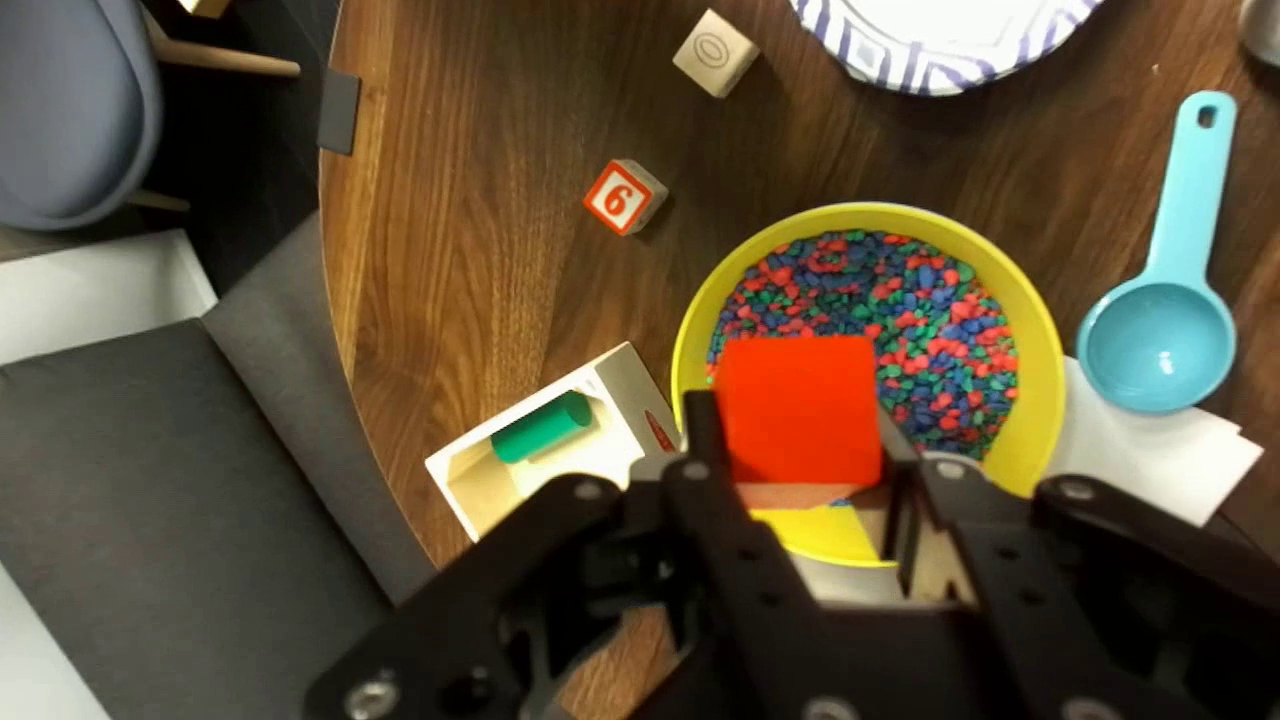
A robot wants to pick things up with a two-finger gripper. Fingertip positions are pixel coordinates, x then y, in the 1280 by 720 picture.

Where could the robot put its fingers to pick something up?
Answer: [[597, 167], [668, 225]]

